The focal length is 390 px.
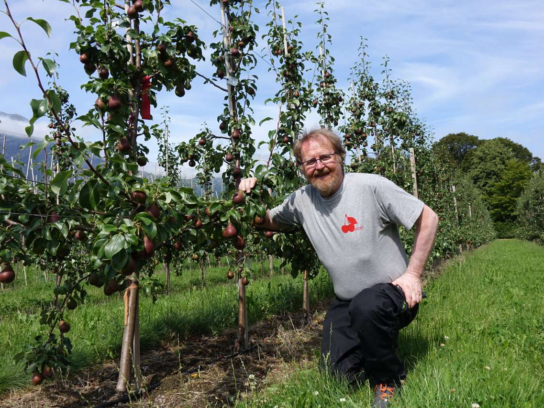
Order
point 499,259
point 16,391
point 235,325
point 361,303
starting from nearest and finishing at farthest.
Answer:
point 361,303, point 16,391, point 235,325, point 499,259

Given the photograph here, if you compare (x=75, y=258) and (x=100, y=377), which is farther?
(x=75, y=258)

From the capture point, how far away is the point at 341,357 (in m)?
2.40

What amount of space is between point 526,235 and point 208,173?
2901 cm

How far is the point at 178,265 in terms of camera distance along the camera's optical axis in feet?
29.4

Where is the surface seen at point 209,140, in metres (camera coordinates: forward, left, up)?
(3.56, 0.57, 0.58)

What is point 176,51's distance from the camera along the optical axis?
2.71 meters

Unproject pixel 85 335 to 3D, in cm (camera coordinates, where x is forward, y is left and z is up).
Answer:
(349, 168, -118)

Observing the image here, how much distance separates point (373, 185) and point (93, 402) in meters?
2.23

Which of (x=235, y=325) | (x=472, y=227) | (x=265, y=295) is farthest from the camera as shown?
(x=472, y=227)

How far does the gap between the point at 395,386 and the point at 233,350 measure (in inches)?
71.5

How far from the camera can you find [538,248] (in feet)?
60.3

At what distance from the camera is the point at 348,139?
5.87 m

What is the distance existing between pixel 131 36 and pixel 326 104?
11.3ft

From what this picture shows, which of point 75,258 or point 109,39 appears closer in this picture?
point 109,39

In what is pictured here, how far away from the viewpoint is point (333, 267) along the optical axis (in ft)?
8.00

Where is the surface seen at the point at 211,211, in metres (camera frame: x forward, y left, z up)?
(2.12, 0.33, -0.04)

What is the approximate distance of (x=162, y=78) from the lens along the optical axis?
2618 millimetres

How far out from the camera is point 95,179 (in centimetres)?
173

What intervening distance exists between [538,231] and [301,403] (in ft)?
84.6

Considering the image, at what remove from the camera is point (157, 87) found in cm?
266

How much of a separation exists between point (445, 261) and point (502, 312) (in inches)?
342
